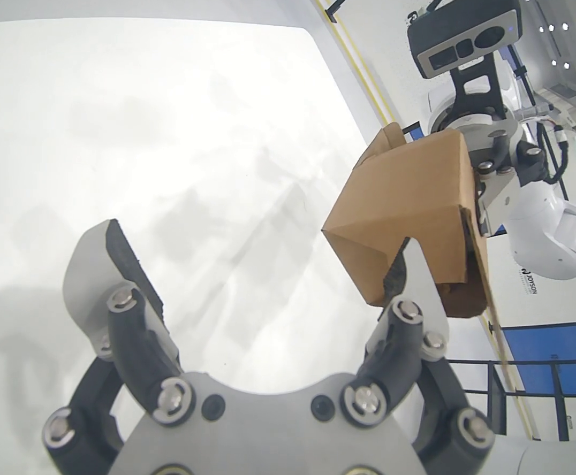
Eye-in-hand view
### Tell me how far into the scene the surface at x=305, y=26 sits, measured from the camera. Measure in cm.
203.1

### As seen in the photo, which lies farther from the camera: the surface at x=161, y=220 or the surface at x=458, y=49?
surface at x=161, y=220

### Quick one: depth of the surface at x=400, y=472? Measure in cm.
5.0

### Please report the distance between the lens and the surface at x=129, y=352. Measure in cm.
6.0

